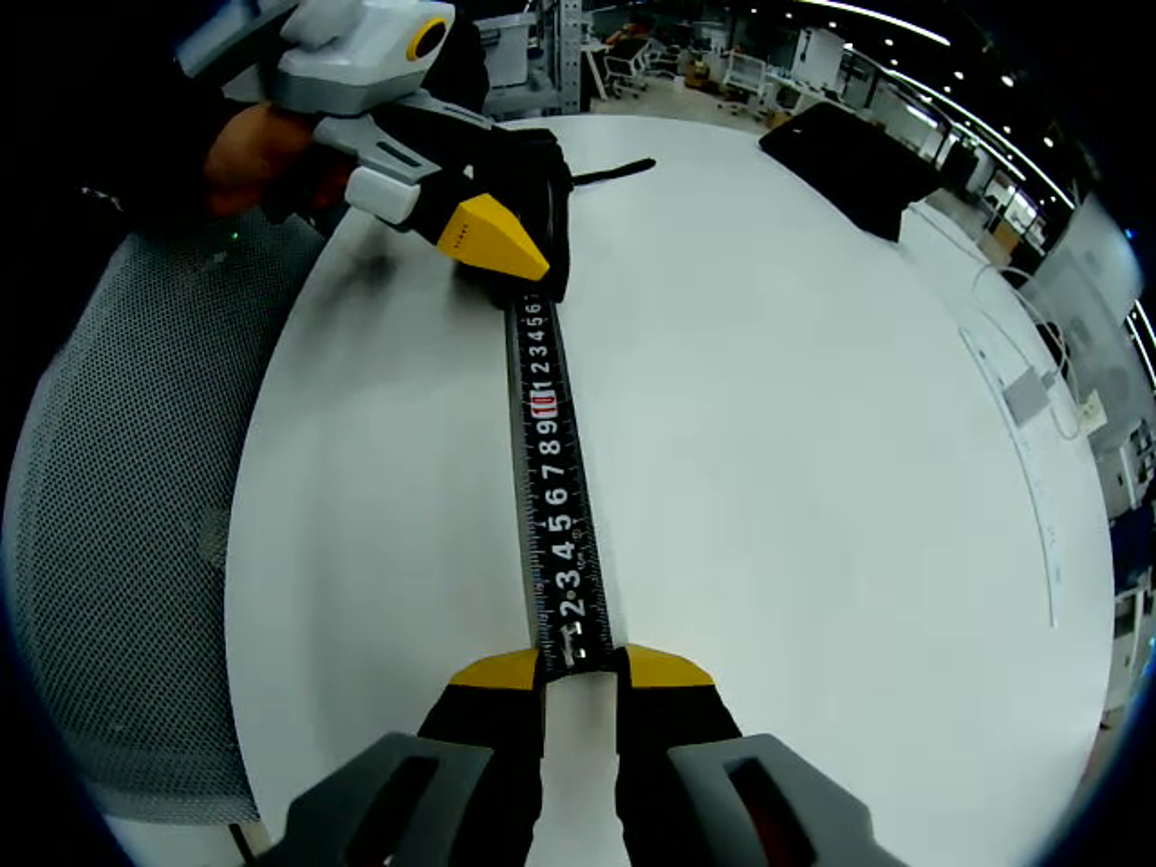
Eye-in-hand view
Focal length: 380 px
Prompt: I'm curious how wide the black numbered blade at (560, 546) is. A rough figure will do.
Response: 2cm.

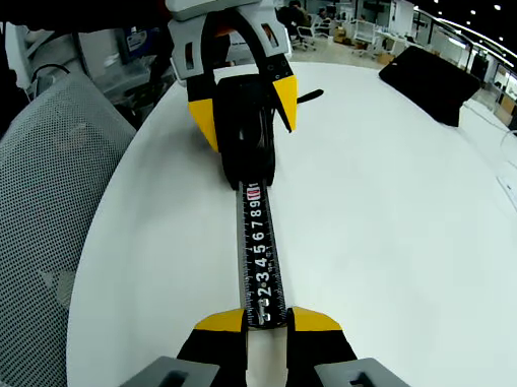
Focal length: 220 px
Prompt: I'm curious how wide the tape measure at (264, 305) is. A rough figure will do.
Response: 2cm.

